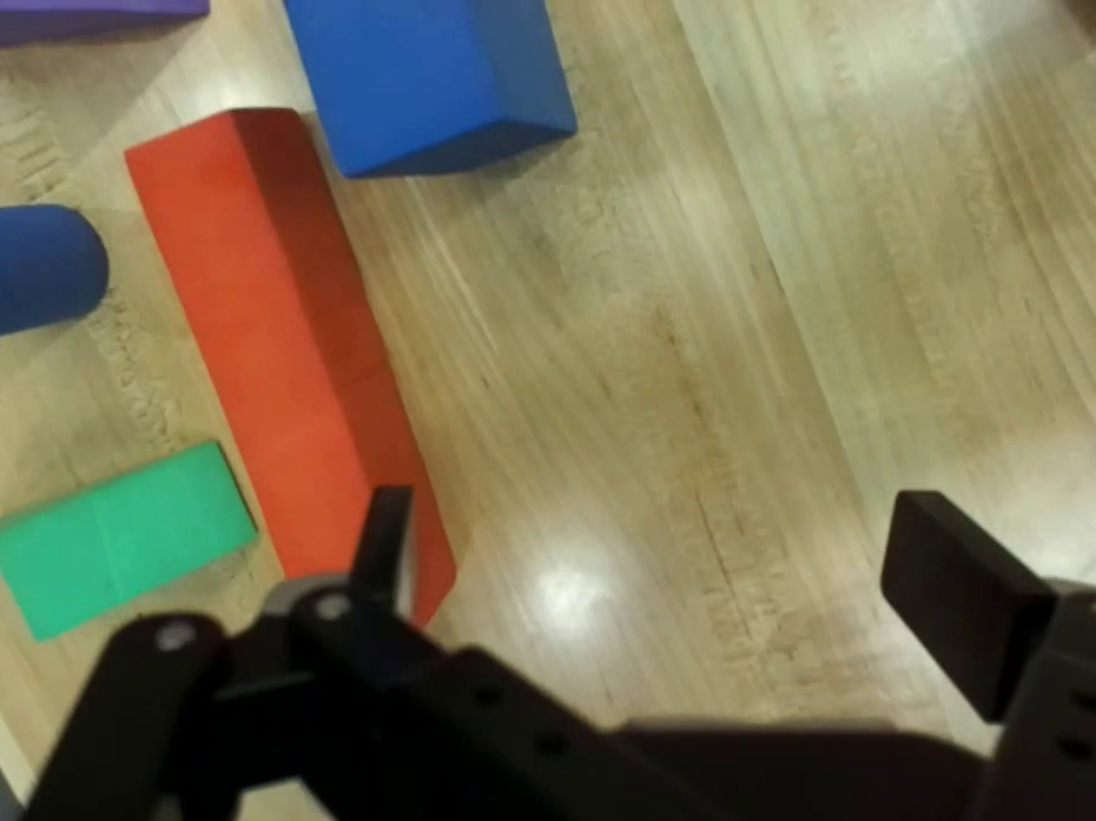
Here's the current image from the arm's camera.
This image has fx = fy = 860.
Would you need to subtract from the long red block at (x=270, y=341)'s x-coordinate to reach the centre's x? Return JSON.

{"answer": "no"}

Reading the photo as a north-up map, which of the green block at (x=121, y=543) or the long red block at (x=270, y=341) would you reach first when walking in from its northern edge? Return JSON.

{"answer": "the long red block"}

